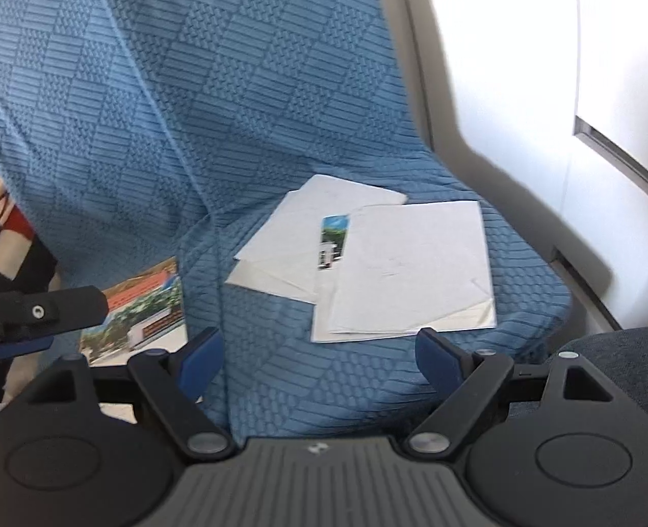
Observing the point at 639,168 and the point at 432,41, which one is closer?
the point at 639,168

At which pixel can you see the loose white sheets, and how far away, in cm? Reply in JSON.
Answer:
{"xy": [408, 270], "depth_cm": 39.4}

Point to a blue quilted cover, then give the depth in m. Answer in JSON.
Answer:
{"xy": [212, 132], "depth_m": 0.449}

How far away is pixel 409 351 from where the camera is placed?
0.335 m

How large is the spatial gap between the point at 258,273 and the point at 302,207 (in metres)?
0.122

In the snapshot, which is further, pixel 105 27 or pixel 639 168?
pixel 105 27

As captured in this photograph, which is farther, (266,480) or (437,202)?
(437,202)

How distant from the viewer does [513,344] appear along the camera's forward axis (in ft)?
1.035

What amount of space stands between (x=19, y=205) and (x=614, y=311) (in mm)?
915

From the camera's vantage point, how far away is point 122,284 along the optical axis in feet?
1.686

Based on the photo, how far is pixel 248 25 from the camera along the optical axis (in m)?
0.381

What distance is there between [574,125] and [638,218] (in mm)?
123

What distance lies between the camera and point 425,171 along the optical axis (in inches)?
20.09

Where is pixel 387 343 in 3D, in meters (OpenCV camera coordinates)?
(0.060, 0.075, 0.347)

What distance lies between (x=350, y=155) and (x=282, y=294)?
0.223m

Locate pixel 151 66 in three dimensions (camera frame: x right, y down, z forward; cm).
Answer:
(-21.1, -23.8, 37.8)

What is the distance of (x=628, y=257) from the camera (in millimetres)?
320

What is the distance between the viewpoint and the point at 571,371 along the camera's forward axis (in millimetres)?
72

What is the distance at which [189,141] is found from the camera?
1.459 ft
